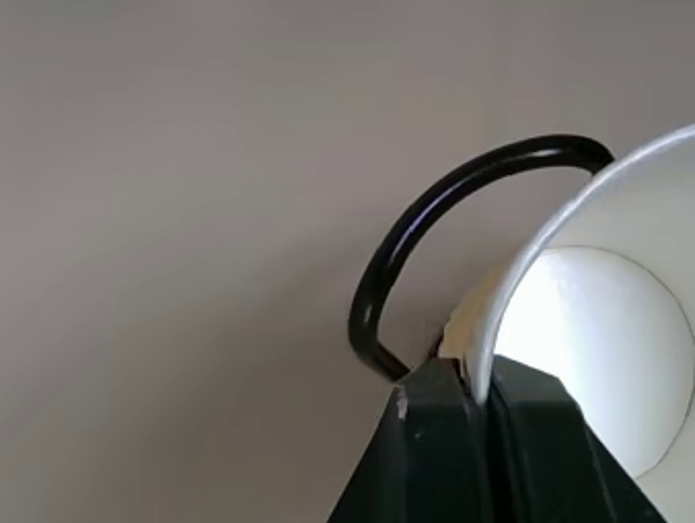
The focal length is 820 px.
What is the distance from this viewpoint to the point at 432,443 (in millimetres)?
70

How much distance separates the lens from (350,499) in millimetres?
67

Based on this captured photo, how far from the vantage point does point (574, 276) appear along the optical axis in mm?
153

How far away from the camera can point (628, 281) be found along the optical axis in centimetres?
15.3

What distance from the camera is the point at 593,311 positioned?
15.3cm

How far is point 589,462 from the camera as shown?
0.068 meters

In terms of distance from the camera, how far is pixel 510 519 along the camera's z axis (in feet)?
0.213

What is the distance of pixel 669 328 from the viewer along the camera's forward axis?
15.4 centimetres

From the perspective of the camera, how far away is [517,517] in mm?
64
